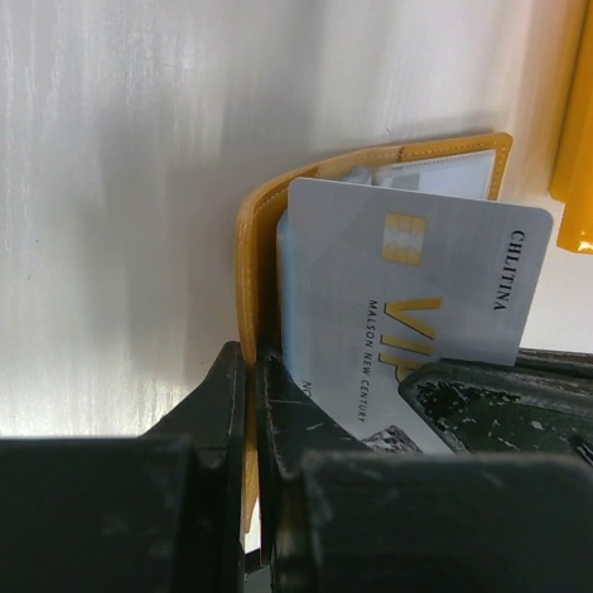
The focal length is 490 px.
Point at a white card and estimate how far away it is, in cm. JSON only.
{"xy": [401, 280], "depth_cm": 10.8}
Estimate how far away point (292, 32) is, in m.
0.137
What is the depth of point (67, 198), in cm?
12.6
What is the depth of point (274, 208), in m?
0.126
